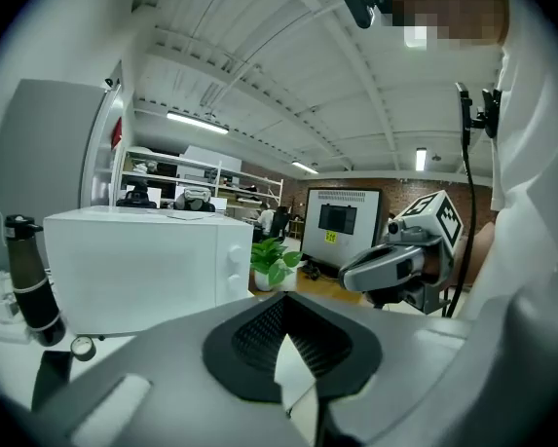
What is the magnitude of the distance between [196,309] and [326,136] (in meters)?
3.882

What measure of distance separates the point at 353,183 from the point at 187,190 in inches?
180.08

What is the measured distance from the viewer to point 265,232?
3.063 m

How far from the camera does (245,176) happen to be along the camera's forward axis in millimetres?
3560

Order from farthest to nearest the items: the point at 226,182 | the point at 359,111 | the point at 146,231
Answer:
the point at 226,182
the point at 359,111
the point at 146,231

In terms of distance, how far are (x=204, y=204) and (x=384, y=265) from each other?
1.773 metres

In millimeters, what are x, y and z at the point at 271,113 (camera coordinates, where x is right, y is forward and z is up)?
(-159, 2530, 2192)

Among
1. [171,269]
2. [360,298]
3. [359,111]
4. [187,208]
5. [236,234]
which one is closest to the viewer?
[171,269]

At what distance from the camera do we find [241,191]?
3.462 m

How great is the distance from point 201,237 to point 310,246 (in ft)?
2.217

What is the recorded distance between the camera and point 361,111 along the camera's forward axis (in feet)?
6.554

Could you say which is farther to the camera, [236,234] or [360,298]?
[360,298]

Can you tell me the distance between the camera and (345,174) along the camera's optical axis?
14.732ft

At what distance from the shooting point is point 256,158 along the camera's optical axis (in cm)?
426.6

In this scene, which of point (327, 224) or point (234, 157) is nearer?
point (327, 224)

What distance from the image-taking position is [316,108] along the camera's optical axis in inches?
86.76

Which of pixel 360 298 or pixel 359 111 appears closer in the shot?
pixel 360 298

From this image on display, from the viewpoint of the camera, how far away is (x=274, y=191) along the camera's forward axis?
485.7 cm

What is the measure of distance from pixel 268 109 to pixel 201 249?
284.4 cm

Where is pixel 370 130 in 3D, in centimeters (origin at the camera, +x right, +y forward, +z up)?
(190.9, 248.4, 194.3)

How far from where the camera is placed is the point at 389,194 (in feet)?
12.125

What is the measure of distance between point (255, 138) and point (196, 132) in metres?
1.554

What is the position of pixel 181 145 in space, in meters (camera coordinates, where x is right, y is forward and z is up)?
(-2.640, 3.304, 2.114)
